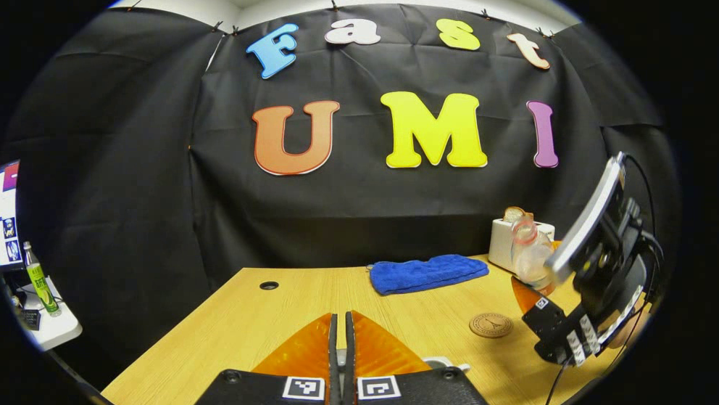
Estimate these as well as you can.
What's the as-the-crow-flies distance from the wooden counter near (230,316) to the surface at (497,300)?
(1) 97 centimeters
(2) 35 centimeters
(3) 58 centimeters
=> 3
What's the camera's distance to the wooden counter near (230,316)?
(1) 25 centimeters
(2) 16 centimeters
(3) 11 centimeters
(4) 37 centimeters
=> 4
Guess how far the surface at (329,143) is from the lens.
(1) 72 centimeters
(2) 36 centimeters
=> 1
